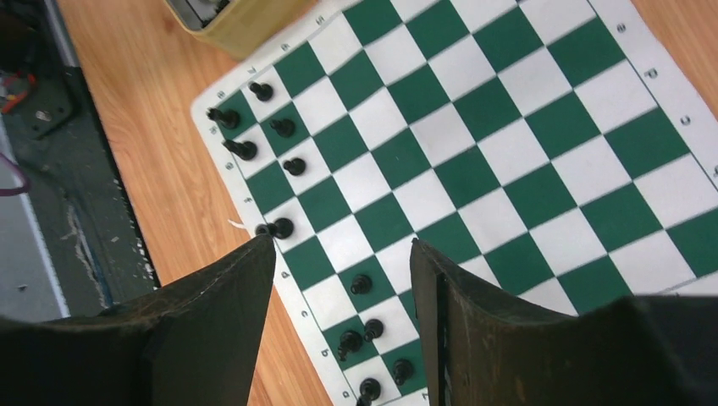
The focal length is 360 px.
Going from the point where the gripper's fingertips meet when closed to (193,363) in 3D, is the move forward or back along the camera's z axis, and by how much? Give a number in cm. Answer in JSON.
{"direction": "back", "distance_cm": 7.3}

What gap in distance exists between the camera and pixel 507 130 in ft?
0.870

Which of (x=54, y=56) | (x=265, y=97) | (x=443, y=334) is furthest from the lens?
(x=54, y=56)

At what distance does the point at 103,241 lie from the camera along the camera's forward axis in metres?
0.374

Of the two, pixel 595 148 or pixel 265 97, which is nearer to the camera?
pixel 595 148

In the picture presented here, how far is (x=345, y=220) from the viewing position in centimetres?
30.0

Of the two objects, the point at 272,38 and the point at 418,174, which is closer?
the point at 418,174

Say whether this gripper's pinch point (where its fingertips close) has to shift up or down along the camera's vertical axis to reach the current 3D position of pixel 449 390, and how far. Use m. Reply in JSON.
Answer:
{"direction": "down", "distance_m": 0.026}

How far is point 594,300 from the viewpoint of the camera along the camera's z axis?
0.251m

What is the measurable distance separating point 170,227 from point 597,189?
36.3cm

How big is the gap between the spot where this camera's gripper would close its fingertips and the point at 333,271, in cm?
16.1

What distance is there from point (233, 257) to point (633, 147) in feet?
0.872

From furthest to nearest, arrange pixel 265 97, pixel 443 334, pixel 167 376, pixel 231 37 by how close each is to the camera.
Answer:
1. pixel 265 97
2. pixel 231 37
3. pixel 443 334
4. pixel 167 376

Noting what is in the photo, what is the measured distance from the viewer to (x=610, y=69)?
0.246 meters

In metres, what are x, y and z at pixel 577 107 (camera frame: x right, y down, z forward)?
(0.156, -0.065, 0.252)

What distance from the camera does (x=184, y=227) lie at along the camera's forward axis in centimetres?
34.7

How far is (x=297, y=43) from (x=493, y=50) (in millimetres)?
159

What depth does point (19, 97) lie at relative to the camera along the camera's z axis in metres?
0.394

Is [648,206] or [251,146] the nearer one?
[648,206]

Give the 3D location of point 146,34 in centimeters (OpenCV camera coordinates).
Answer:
(-20.7, -16.6, 35.7)

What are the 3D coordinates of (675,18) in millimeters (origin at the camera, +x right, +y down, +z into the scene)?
(209, -119, 236)

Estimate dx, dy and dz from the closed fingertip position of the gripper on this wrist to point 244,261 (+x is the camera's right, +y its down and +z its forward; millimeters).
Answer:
(-28, 1, -39)

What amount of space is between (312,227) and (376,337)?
10.3cm

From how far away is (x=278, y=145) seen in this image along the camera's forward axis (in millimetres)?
316

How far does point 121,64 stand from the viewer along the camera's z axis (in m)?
0.367

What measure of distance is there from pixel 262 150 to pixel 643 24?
0.966ft

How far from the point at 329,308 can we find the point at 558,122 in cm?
22.6
